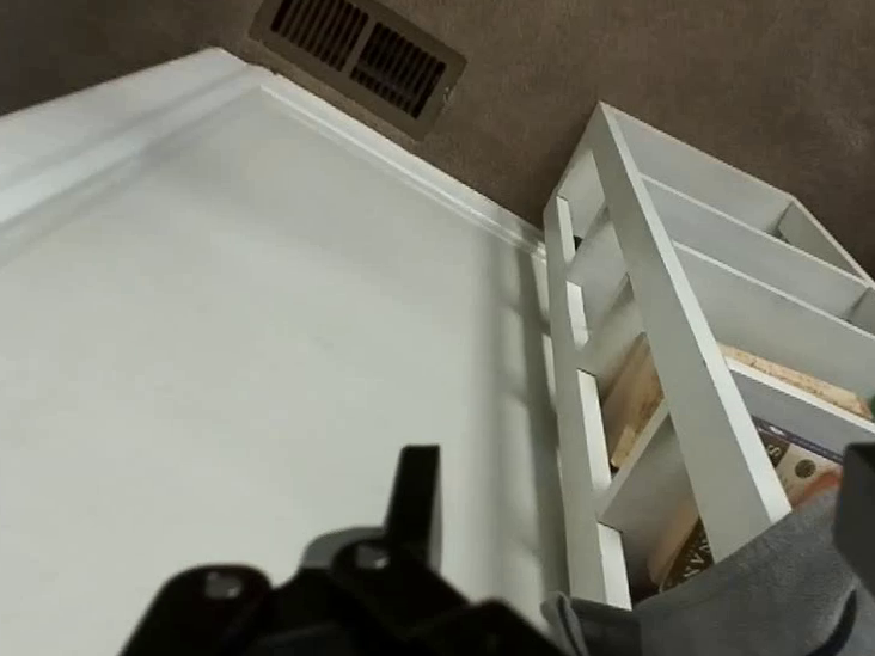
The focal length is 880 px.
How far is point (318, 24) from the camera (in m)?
1.247
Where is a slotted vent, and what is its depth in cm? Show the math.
Pixel: (349, 41)
Opposite edges: (330, 84), (381, 4)
Apparent span = sqrt((381 - 330)^2 + (84 - 4)^2) = 95 px
Real span ≈ 13.3 cm
Depth = focal length * real span / apparent span = 880 * 13.3 / 95 = 123.2 cm
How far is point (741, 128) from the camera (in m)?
1.297
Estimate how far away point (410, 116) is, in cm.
130.3
